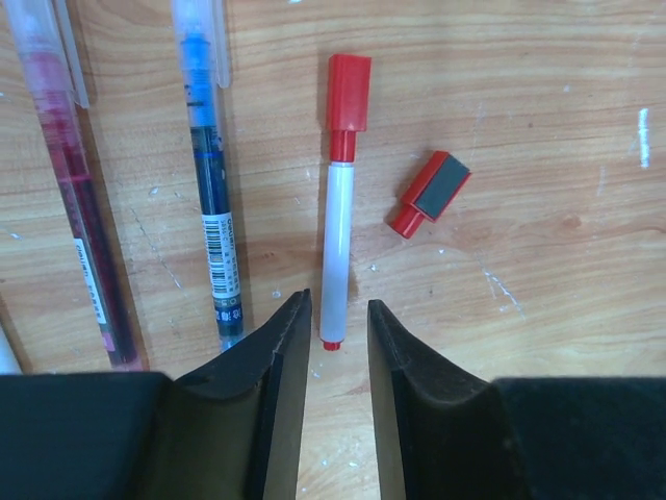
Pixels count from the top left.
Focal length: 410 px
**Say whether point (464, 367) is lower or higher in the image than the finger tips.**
lower

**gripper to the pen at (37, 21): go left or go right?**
left

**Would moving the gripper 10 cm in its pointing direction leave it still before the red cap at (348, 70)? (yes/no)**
no

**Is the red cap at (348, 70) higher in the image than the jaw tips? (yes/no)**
yes

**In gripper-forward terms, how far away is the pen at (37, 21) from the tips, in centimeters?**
3.7 cm

